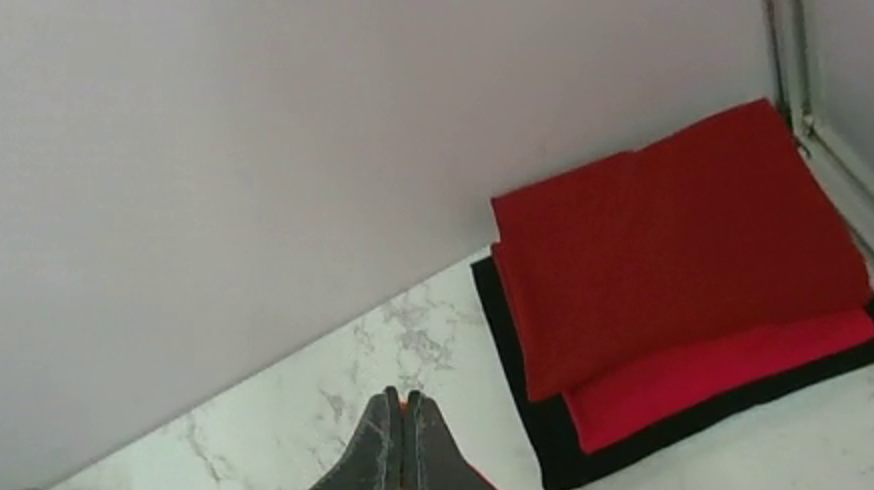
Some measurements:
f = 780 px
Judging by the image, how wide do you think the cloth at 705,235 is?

about 24.4 cm

